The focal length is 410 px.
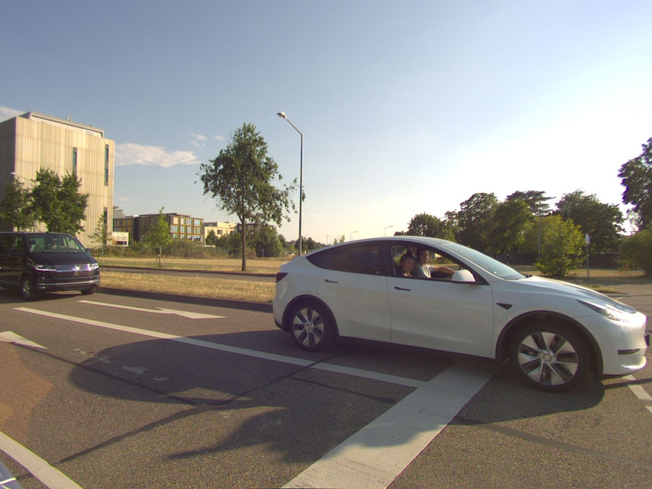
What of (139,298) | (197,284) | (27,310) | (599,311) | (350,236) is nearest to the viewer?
(599,311)

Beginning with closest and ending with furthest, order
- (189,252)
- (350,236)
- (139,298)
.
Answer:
1. (350,236)
2. (139,298)
3. (189,252)

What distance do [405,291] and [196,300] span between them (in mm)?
7014

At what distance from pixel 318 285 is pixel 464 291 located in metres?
1.92

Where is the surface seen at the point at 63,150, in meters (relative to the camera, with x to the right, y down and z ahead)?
(-49.32, -17.20, 72.98)

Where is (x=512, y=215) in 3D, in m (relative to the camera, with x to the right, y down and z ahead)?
(35.44, -5.39, 80.36)

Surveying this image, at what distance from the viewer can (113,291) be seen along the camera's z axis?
1242 cm

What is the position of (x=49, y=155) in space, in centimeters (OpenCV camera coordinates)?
(-5050, -1597, 7096)

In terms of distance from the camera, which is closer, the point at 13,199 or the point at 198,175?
the point at 198,175

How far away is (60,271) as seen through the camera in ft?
35.6

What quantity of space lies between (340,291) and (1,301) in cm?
1002

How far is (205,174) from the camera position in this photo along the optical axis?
3101 cm

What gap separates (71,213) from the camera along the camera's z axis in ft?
152

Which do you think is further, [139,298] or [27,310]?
[139,298]

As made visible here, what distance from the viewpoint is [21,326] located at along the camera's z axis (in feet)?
22.9

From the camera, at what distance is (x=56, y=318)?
7873 millimetres

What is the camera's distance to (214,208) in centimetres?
3107

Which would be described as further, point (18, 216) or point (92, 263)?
point (18, 216)

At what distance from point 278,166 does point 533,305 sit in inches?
1088

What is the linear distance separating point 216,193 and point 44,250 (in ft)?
64.5

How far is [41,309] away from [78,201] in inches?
1773

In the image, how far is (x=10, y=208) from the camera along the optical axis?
49.4m

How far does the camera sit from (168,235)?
115ft
